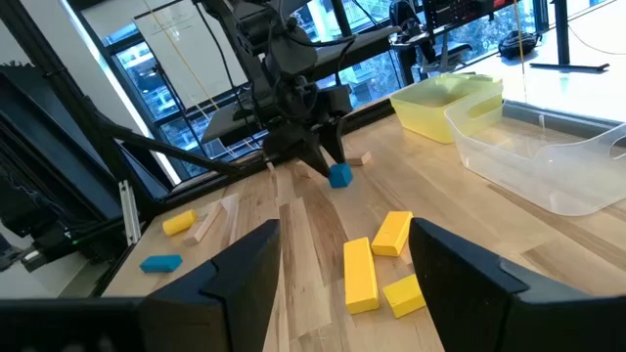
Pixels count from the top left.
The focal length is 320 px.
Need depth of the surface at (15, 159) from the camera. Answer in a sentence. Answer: The estimated depth of the surface at (15, 159) from the camera is 87.4 inches.
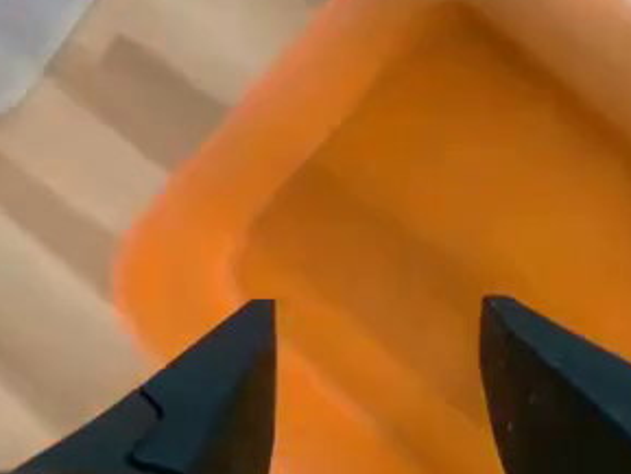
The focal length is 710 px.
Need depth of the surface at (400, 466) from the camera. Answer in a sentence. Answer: The estimated depth of the surface at (400, 466) from the camera is 8.8 inches.
